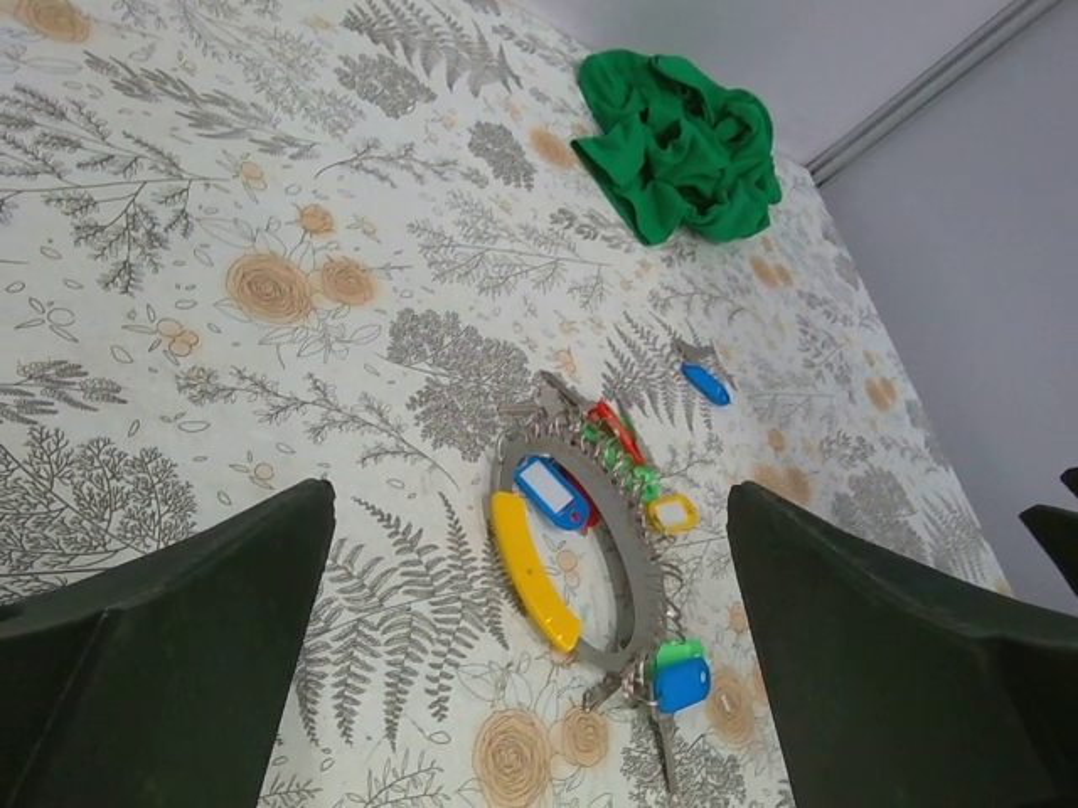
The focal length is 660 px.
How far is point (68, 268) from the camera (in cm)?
25.5
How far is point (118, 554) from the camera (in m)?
0.223
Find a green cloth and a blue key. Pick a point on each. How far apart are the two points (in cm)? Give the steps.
Green cloth: at (683, 152), depth ~ 54.7 cm
Blue key: at (683, 685), depth ~ 33.0 cm
Difference across the image ~ 36.0 cm
Depth difference = 54.7 - 33.0 = 21.7 cm
Straight-line distance = sqrt(difference across the image**2 + depth difference**2) = sqrt(36.0**2 + 21.7**2) = 42.0 cm
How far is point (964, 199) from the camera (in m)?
0.786
